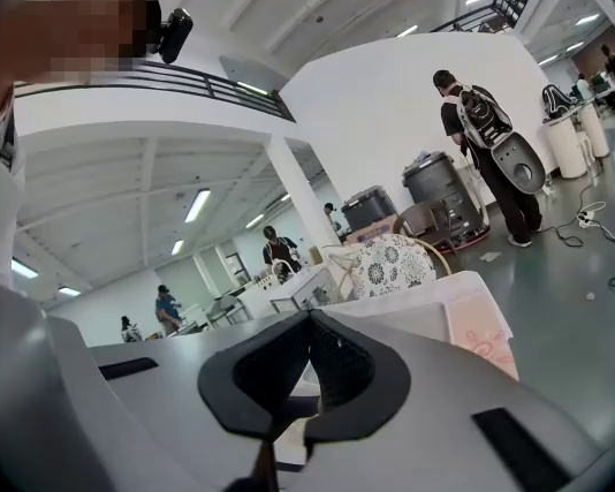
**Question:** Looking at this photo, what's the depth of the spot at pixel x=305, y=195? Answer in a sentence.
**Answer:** The spot at pixel x=305, y=195 sits 2084 millimeters from the camera.

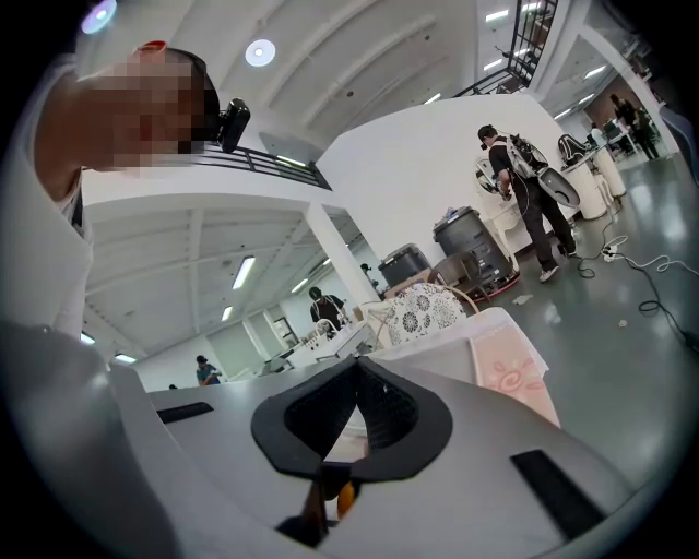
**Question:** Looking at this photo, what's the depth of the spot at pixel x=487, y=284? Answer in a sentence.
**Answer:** The spot at pixel x=487, y=284 sits 1564 millimeters from the camera.

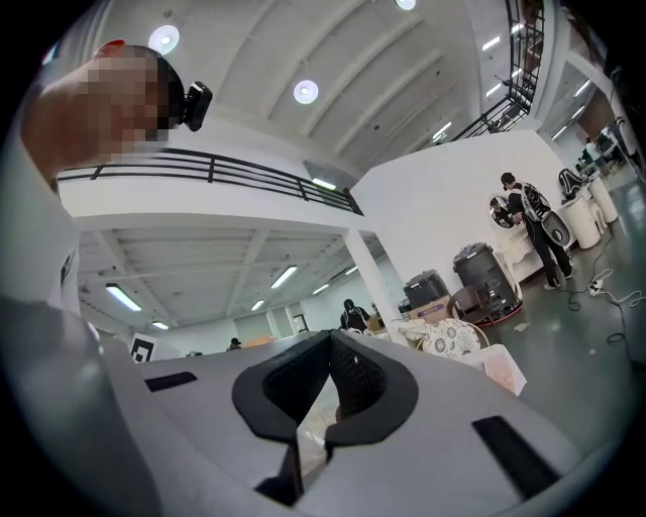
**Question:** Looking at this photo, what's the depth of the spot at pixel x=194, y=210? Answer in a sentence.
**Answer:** The spot at pixel x=194, y=210 sits 1059 millimeters from the camera.

